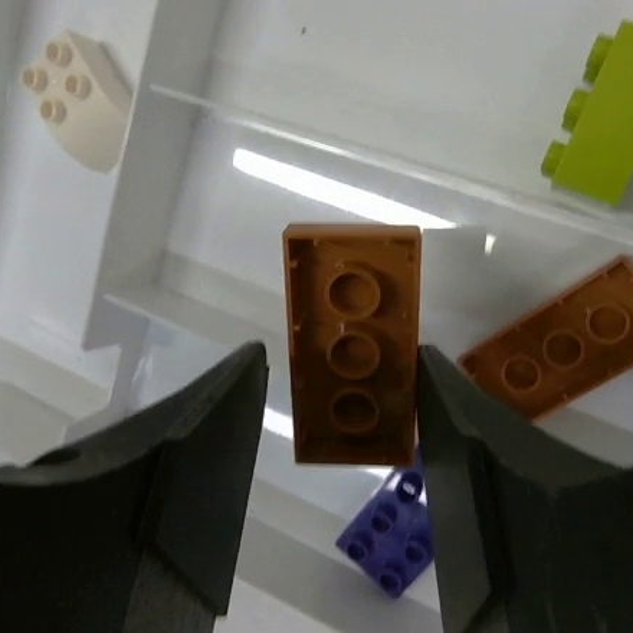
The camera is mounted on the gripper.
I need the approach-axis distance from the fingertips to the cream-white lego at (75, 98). Approx. 121 millimeters.
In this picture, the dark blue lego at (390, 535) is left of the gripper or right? Right.
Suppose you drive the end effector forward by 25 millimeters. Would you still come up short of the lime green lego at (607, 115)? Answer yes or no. Yes.
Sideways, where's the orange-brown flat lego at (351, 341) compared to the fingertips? 4 millimeters right.
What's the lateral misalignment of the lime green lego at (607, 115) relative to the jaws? 73 millimeters right.
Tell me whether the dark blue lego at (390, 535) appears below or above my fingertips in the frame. Below.
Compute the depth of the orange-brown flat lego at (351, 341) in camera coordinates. Approx. 140 millimeters.
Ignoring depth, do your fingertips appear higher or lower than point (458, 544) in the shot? Higher.
